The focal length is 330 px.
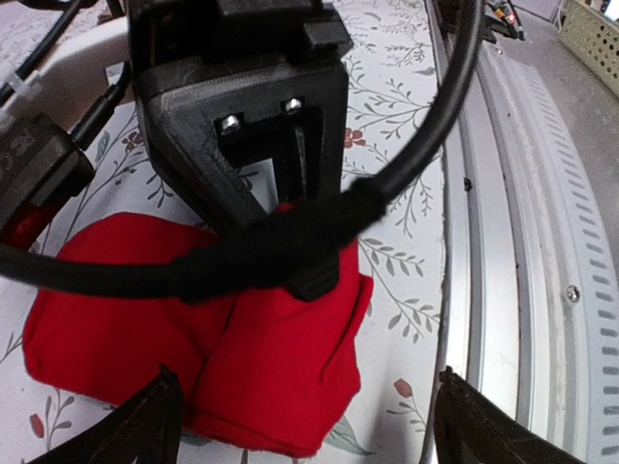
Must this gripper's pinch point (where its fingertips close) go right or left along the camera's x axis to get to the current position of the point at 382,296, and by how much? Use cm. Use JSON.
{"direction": "right", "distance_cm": 3.2}

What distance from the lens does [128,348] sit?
4.33 inches

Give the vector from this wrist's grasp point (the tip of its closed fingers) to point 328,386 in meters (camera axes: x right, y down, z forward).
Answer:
(0.006, -0.002, 0.001)

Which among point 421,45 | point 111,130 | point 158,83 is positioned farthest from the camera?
point 421,45

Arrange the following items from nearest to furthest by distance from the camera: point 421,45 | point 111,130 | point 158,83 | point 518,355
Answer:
point 158,83 → point 518,355 → point 111,130 → point 421,45

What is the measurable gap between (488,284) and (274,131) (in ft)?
0.392

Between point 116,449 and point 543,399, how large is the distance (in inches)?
6.36

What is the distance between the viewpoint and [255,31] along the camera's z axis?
0.075 metres

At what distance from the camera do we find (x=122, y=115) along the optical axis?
0.626 feet

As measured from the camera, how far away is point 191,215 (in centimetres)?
15.1

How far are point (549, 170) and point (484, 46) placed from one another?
185 mm

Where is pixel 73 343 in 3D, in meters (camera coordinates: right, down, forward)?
(-0.094, 0.047, 0.105)

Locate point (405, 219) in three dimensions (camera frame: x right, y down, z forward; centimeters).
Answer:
(4.9, -0.4, 15.7)

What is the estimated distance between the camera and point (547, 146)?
201 mm

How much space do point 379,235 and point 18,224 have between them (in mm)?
144

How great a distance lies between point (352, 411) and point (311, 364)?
35mm

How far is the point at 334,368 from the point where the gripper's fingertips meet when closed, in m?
0.012

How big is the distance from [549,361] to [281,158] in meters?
0.155

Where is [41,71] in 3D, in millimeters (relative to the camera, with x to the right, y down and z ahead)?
(-77, -46, 67)

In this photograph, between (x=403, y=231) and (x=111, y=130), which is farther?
(x=111, y=130)

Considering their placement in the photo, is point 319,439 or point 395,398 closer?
point 319,439

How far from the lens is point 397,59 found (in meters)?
0.248

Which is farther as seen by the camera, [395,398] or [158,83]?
[395,398]

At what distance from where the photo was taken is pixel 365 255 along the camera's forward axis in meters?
0.145

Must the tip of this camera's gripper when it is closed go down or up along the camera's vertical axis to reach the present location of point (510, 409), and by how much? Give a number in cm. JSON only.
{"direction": "down", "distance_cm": 2.6}

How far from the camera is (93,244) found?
125 millimetres

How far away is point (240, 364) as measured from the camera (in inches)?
3.63
